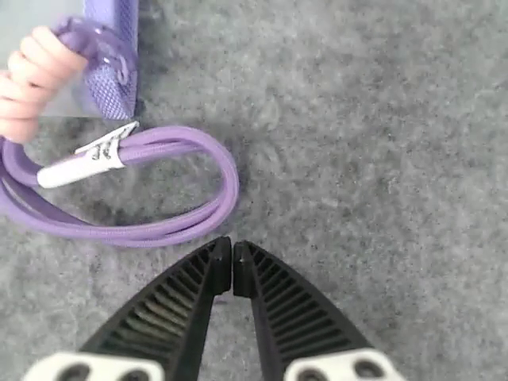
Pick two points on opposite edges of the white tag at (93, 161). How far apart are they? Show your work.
Actual size ≈ 1.1 cm
Opposite edges: (85, 146), (99, 173)
Size in the image = √((99 − 85)² + (173 − 146)²) = 30 px
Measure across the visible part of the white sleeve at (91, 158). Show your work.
Actual size ≈ 1.0 cm
Opposite edges: (85, 146), (98, 173)
Size in the image = √((98 − 85)² + (173 − 146)²) = 30 px
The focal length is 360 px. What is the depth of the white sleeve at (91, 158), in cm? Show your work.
Depth = focal length × actual size ÷ size in the image = 360 × 1.0 ÷ 30 = 12.0 cm
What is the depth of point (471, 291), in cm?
14.0
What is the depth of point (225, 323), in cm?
13.4
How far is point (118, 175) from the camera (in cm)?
13.9
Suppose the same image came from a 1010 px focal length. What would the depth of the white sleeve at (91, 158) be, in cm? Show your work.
Depth = focal length × actual size ÷ size in the image = 1010 × 1.0 ÷ 30 = 33.7 cm
